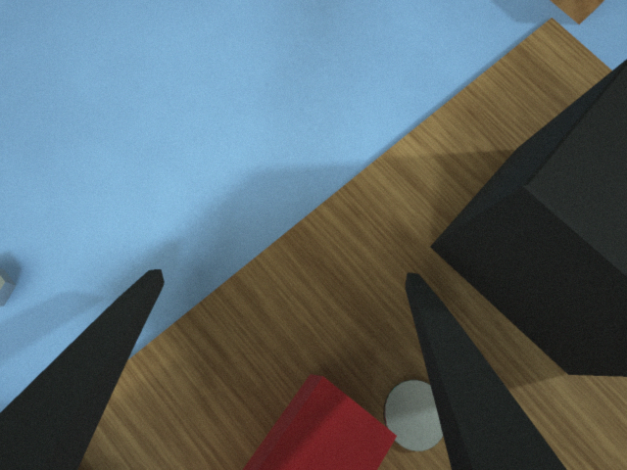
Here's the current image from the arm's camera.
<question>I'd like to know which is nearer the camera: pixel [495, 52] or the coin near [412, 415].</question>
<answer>the coin near [412, 415]</answer>
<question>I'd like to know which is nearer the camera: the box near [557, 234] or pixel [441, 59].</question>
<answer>the box near [557, 234]</answer>
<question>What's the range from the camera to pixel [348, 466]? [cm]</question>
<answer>10.7 centimeters</answer>
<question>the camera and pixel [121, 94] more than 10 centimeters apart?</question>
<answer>yes</answer>
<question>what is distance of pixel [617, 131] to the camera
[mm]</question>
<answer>114 millimeters</answer>
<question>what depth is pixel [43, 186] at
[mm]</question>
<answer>147 millimeters</answer>
